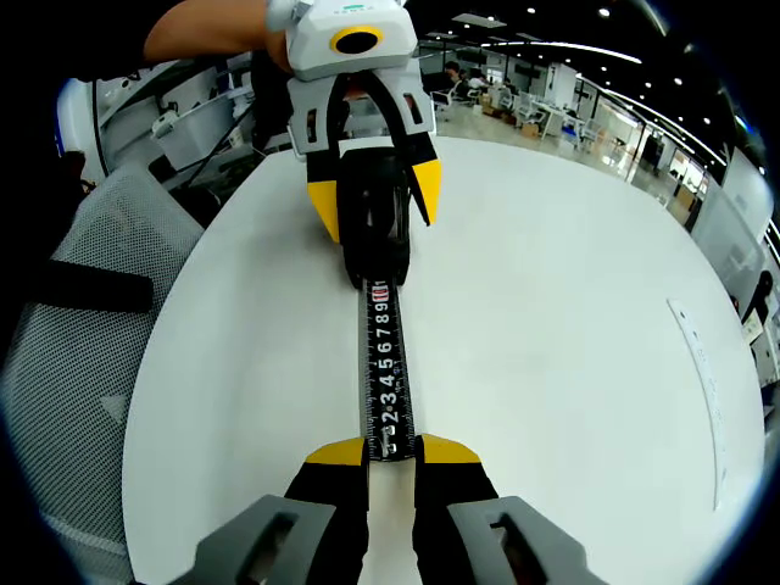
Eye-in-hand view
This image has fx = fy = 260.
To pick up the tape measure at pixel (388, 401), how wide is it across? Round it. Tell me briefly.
Measured across, the tape measure at pixel (388, 401) comes to 2 cm.
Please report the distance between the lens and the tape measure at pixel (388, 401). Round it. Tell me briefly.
Looking through the camera, the tape measure at pixel (388, 401) is about 13 cm away.
